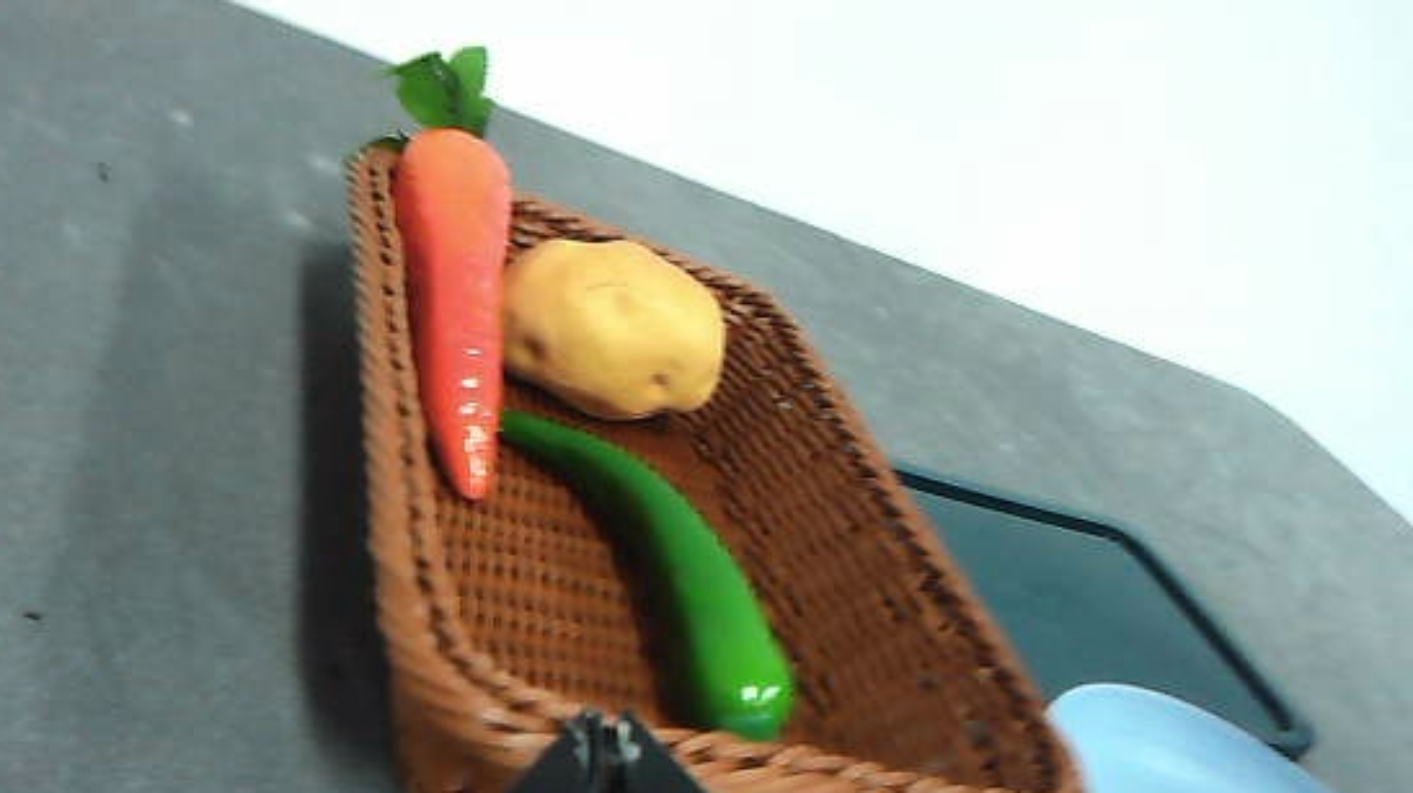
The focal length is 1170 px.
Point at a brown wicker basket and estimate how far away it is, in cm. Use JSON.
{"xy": [437, 670], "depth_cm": 22.9}
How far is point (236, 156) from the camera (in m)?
0.523
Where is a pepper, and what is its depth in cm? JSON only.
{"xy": [678, 582], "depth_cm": 34.2}
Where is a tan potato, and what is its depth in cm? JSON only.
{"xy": [616, 331], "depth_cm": 42.4}
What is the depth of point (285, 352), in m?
0.413
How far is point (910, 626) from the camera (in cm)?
36.5
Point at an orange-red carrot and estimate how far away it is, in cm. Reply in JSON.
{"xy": [453, 293], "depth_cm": 38.9}
